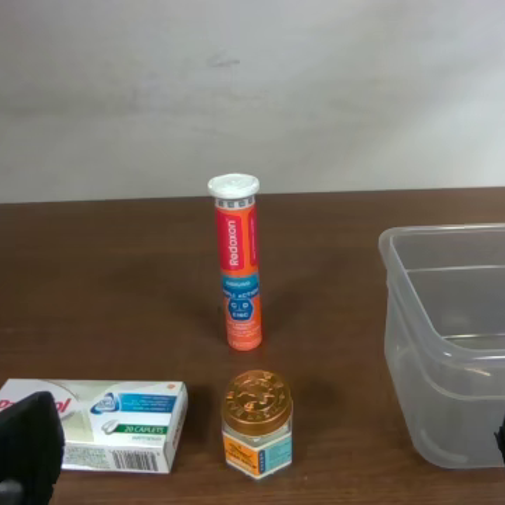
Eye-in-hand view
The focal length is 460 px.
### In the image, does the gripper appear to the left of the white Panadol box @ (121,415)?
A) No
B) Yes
A)

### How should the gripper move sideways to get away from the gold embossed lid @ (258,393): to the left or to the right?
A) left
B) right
B)

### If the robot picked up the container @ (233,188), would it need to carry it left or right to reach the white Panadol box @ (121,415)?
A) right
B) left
B)

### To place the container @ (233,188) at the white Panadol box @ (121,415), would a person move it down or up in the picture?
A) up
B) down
B)

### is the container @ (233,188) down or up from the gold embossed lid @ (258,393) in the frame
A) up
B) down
A)

